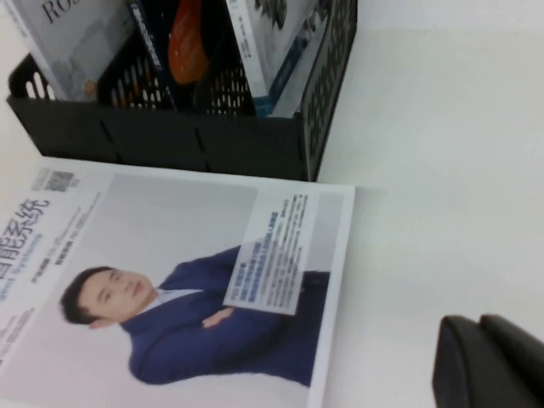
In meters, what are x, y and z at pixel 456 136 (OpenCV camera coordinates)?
(0.165, -0.070, 0.460)

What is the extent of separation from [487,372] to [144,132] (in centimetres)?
36.2

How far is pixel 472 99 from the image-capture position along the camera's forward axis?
487 millimetres

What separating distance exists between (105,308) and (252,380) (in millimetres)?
120

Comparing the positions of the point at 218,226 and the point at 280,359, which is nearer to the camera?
the point at 280,359

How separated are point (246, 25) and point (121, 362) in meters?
0.256

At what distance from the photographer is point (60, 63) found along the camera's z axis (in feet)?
1.483

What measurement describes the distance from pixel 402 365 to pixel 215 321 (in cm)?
12.6

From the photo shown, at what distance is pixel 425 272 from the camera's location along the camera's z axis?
377mm

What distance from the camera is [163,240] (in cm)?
39.9

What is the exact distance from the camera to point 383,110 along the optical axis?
491 millimetres

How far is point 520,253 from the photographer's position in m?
0.378

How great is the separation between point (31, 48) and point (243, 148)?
199 mm

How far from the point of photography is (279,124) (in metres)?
0.370

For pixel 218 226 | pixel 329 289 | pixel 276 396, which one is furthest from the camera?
pixel 218 226

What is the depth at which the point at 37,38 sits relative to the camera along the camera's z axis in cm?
42.4

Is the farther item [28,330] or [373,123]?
[373,123]

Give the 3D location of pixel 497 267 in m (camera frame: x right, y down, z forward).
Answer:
(0.163, 0.037, 0.373)

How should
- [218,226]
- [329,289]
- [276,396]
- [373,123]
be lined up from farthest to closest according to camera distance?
[373,123]
[218,226]
[329,289]
[276,396]

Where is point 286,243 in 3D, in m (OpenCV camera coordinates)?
(0.012, 0.021, 0.384)

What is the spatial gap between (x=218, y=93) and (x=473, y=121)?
0.231 metres

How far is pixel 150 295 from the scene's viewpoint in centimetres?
36.9

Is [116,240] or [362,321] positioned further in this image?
[116,240]
